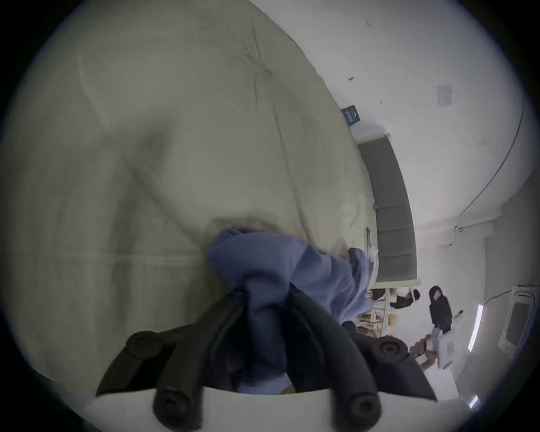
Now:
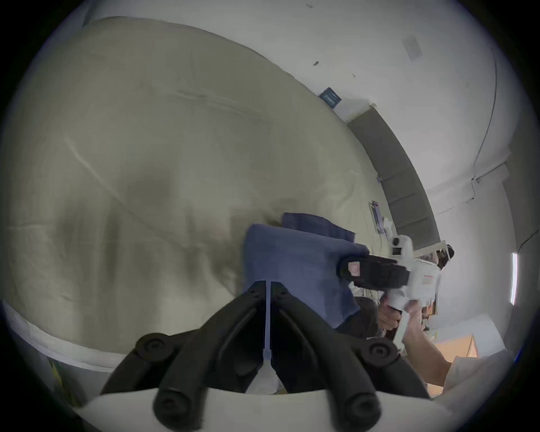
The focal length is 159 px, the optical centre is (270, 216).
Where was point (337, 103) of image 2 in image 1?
[355, 122]
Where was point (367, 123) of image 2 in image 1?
[377, 150]
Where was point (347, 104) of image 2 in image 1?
[363, 126]
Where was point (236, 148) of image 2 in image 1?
[291, 141]
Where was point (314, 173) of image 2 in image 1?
[339, 190]
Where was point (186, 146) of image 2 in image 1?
[245, 117]
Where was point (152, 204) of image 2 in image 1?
[190, 186]
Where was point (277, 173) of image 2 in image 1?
[318, 183]
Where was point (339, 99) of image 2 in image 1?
[358, 119]
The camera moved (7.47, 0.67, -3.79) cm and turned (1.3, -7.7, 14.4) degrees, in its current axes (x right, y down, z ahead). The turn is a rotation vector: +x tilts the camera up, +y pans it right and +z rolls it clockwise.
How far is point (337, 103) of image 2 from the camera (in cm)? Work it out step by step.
Same point in image 1: (355, 122)
Lens distortion: too large to triangulate
Depth by eye ≈ 100.5 cm
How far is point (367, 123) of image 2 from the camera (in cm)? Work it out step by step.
Same point in image 1: (377, 150)
Lens distortion: too large to triangulate
Depth by eye ≈ 97.1 cm
